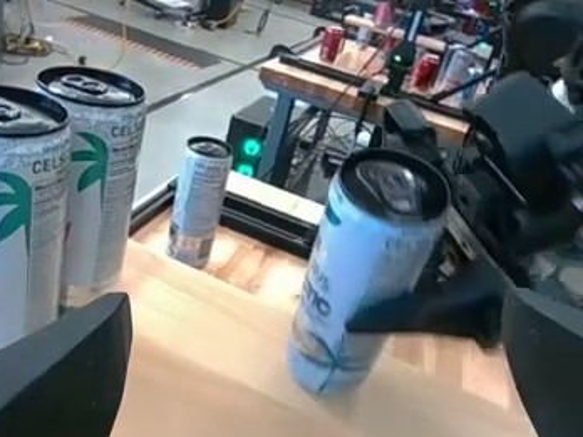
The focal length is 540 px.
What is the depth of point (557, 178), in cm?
26.0
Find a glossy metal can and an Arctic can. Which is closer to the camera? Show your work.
Glossy metal can: at (334, 34), depth ≈ 199.9 cm
Arctic can: at (206, 163), depth ≈ 61.9 cm
Depths: 61.9 < 199.9
Closer to the camera: Arctic can
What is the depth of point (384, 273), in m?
0.277
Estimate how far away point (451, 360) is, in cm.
64.9
